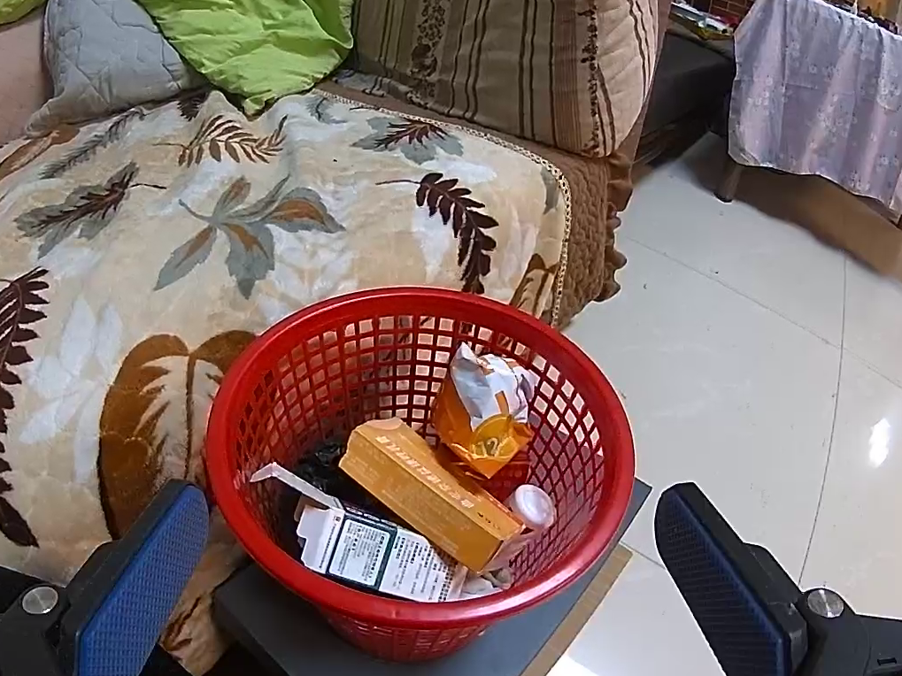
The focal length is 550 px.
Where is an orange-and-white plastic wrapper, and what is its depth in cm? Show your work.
Position in the image: (483, 402)
Edge pixels: (463, 466), (508, 359)
Size in pixels = sqrt((508 - 463)**2 + (466 - 359)**2) = 116 px
True size ~ 6.5 cm
Depth = focal length * true size / size in pixels = 550 * 6.5 / 116 = 30.8 cm
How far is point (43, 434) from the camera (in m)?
0.238
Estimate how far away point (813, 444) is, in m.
0.814
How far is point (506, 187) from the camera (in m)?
0.503
